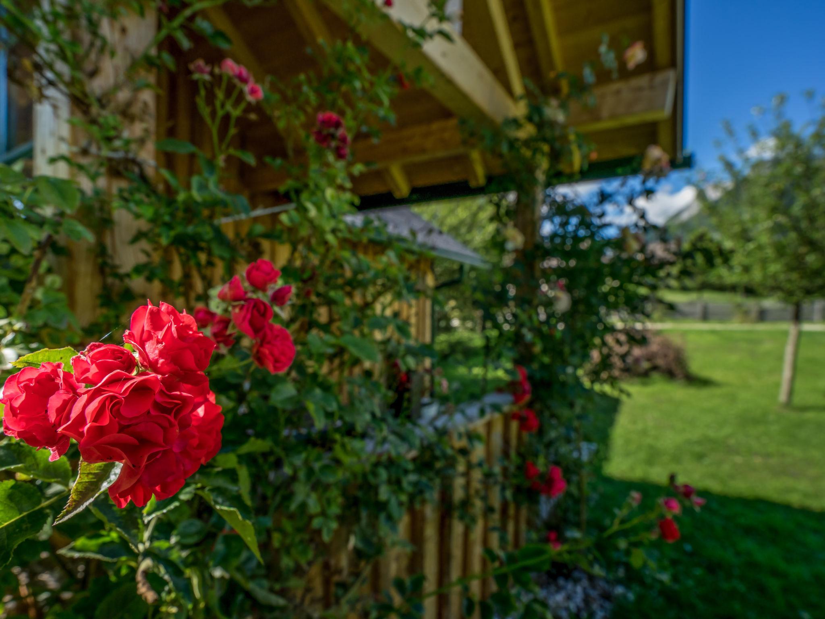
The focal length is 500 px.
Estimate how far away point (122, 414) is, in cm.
71.4
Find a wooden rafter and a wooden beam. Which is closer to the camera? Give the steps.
Wooden rafter: at (628, 102), depth ≈ 271.1 cm
Wooden beam: at (383, 151), depth ≈ 299.9 cm
Depths: 271.1 < 299.9
Closer to the camera: wooden rafter
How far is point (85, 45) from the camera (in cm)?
135.3
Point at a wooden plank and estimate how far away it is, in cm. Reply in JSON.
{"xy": [494, 494], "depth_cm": 247.3}
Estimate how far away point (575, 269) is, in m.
2.530
